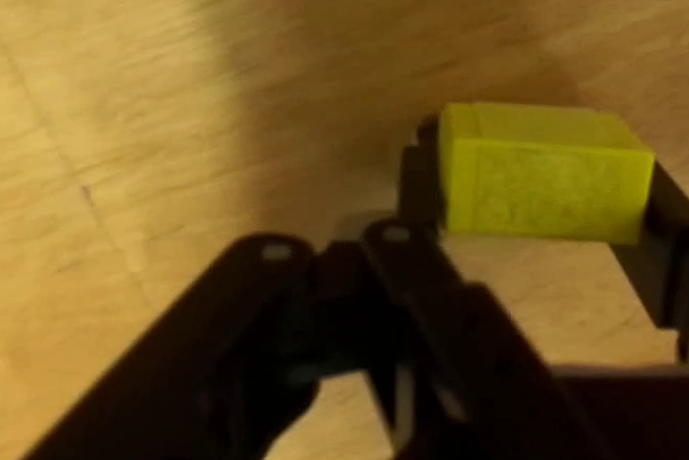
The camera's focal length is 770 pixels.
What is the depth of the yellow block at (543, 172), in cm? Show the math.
Physical size ~ 3.9 cm
Opposite edges: (439, 166), (651, 180)
Size in the image = sqrt((651 - 439)**2 + (180 - 166)**2) = 212 px
Depth = focal length * physical size / size in the image = 770 * 3.9 / 212 = 14.2 cm
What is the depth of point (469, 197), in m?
0.14
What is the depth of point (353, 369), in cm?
12.1
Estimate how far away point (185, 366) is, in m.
0.09
